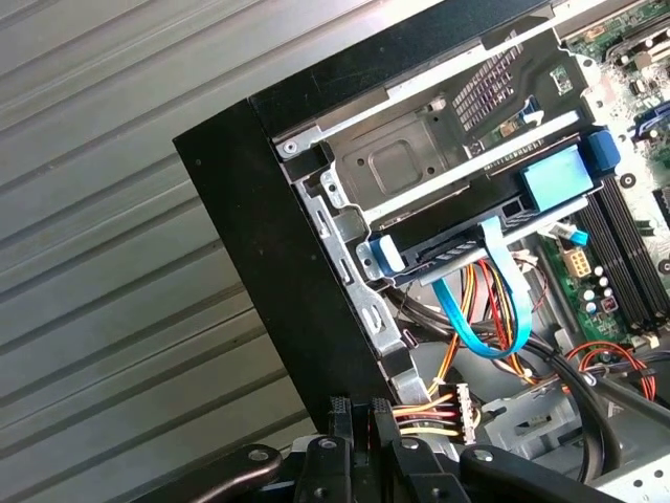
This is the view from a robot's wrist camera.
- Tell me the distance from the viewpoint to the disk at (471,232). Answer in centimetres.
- 18.2 cm.
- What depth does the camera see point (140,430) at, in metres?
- 0.349 m.
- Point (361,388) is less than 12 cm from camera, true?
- Nope.
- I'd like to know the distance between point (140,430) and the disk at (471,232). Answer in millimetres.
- 321 mm.
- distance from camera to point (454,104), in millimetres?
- 309 mm.
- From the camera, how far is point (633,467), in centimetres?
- 18.3 cm.
